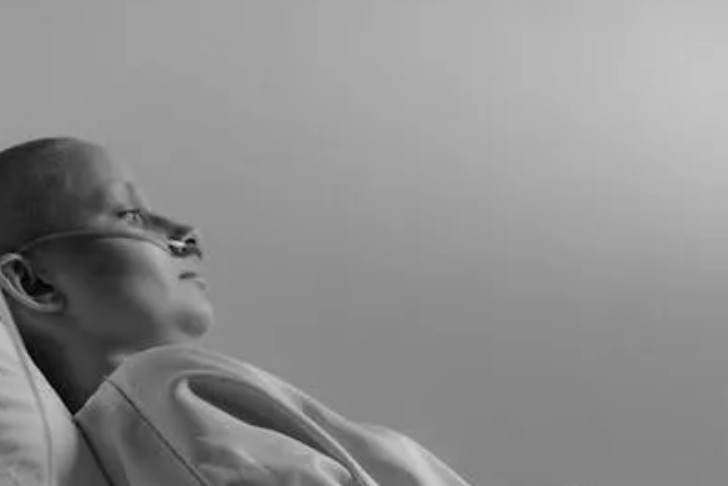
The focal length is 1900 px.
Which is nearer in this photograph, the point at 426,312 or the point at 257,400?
the point at 257,400

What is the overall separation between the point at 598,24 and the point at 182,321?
1.09 metres

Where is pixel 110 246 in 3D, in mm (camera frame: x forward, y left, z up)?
(1630, 217, -3)

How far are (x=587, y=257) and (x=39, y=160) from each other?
1005 mm

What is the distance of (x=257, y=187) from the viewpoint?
2.40 m

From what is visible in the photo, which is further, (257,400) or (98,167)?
(98,167)

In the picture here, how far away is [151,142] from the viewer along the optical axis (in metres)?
2.38

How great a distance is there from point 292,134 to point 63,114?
0.29 meters

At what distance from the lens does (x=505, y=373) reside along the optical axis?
2.42 m

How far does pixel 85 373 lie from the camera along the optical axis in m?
1.60

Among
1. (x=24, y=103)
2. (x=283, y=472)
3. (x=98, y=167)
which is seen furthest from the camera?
(x=24, y=103)

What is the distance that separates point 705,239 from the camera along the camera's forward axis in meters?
2.52

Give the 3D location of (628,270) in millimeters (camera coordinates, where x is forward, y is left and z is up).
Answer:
(2486, -346, -36)

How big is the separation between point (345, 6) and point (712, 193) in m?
0.55

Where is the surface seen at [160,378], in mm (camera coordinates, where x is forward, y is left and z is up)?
(1262, 136, -90)

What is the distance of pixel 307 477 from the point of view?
115 centimetres

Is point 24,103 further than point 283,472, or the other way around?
point 24,103

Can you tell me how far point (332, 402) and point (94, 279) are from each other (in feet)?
2.60

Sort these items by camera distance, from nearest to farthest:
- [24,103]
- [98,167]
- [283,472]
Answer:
[283,472], [98,167], [24,103]

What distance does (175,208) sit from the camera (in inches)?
92.9

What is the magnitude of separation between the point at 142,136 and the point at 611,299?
64 centimetres

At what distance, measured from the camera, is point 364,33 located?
249 centimetres

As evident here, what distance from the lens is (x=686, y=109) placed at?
2.55m
